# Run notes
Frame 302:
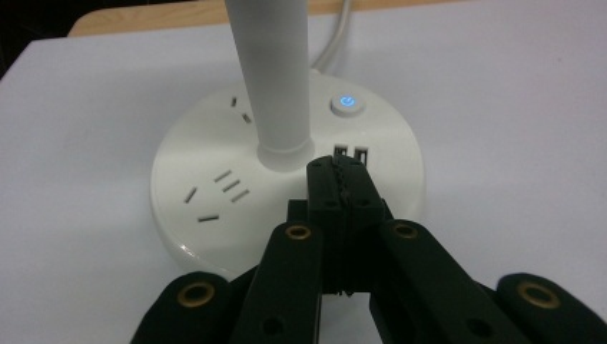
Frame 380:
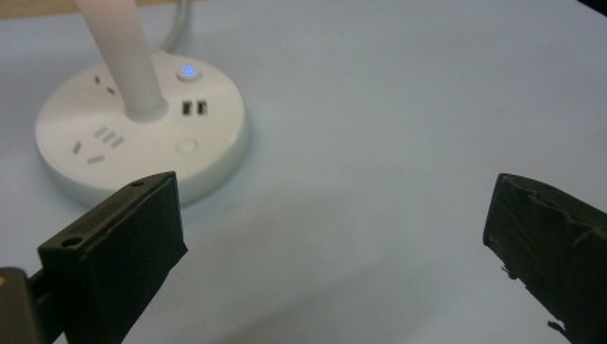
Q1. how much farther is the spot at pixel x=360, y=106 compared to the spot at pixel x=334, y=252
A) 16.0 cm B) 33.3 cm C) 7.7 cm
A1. C) 7.7 cm

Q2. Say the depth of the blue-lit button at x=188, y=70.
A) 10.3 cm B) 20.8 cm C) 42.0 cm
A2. B) 20.8 cm

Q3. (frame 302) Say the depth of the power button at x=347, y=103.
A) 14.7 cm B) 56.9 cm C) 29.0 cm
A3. A) 14.7 cm

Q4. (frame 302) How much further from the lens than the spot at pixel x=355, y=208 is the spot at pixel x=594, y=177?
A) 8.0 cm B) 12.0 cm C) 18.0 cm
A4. A) 8.0 cm

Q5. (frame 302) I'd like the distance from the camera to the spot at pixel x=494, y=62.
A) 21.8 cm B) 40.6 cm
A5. A) 21.8 cm

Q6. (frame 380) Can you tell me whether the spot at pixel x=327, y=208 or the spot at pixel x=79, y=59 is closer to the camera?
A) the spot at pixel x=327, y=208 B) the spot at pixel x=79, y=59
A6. A) the spot at pixel x=327, y=208

